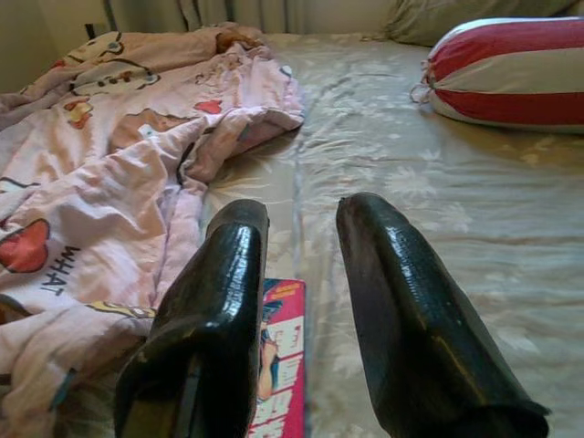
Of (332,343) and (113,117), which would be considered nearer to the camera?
(332,343)

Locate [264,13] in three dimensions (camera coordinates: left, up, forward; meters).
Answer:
(0.094, 0.735, 1.320)

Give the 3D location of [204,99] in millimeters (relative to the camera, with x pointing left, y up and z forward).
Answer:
(196, 267, 838)

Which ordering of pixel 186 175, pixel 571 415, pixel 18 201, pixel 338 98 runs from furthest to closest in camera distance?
pixel 338 98 → pixel 186 175 → pixel 18 201 → pixel 571 415

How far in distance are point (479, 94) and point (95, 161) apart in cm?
67.2

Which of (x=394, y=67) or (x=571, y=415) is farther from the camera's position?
(x=394, y=67)

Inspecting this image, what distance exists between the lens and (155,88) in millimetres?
897

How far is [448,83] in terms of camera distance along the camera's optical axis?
0.72 m

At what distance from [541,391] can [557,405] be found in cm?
1.5

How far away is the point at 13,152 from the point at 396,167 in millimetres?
691

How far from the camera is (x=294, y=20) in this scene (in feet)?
4.40

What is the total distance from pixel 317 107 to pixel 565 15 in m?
0.87

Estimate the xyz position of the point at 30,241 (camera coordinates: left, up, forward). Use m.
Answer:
(0.291, -0.029, 0.409)

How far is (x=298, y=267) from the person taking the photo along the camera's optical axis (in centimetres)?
46.8

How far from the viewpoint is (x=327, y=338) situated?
1.274ft

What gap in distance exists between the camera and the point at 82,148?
2.181ft

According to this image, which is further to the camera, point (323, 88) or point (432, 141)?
point (323, 88)

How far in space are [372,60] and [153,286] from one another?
0.95m

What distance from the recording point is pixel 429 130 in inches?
29.76

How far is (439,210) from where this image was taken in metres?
0.56

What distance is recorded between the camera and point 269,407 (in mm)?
328

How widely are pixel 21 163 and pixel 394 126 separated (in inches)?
27.79

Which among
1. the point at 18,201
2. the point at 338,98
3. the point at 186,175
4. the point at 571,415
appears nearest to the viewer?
the point at 571,415
